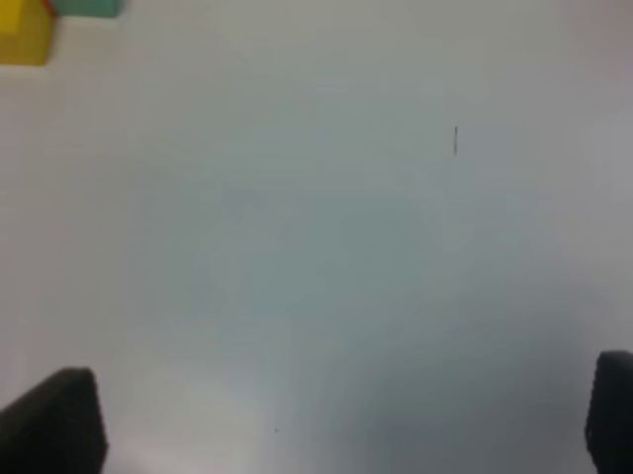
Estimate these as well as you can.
How far into the scene is pixel (x=593, y=19), counting from the camera?
A: 19.2 centimeters
B: 41.6 centimeters
=> B
Tell me how far into the scene the yellow block at (x=24, y=35) sits, measured from the camera.
A: 16.4 centimeters
B: 38.3 centimeters
C: 25.1 centimeters
D: 58.5 centimeters
=> B
Estimate the camera's range to pixel (x=425, y=171).
A: 25.1 centimeters
B: 38.3 centimeters
=> B
